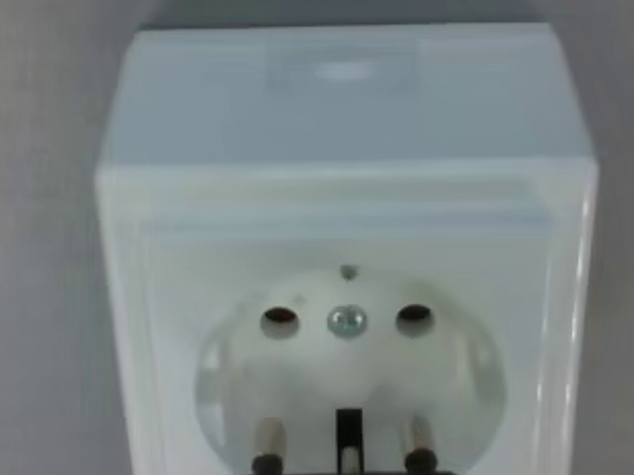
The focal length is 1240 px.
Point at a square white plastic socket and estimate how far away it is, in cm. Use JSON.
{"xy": [348, 210], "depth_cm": 14.8}
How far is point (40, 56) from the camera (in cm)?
19.0
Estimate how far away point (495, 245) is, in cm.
15.0
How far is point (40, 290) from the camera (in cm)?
21.1
